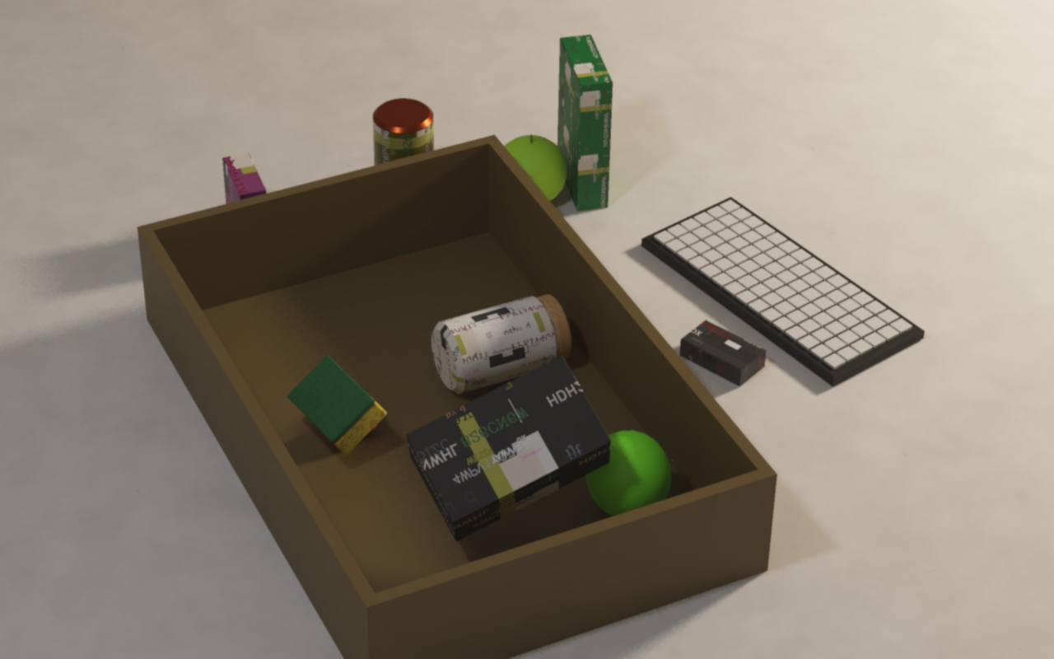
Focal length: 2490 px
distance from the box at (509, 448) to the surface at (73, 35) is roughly 1.06 meters
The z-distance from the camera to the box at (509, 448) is 2.26 meters.
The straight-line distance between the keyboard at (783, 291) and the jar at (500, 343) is 0.34 meters.
